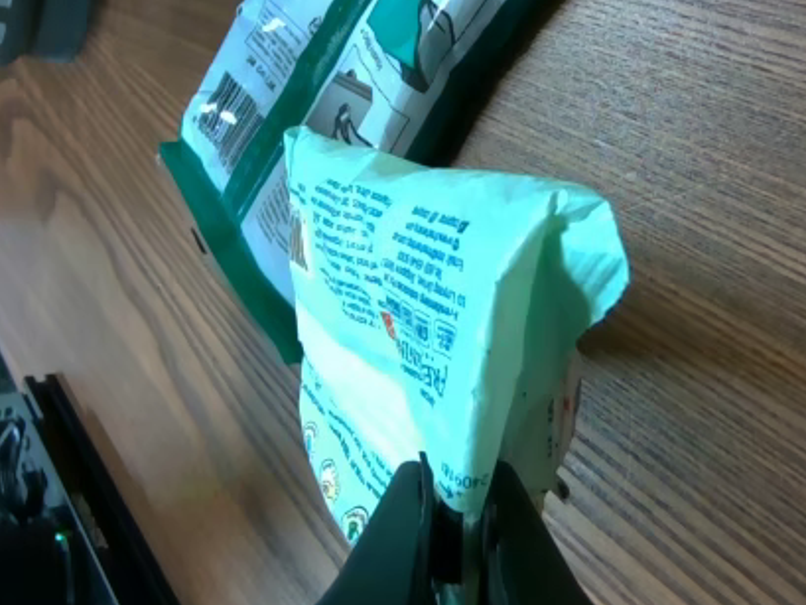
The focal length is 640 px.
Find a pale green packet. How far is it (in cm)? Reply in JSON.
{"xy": [458, 267], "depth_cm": 8.7}
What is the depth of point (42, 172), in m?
0.48
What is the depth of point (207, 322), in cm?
31.5
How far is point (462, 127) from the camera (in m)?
0.21
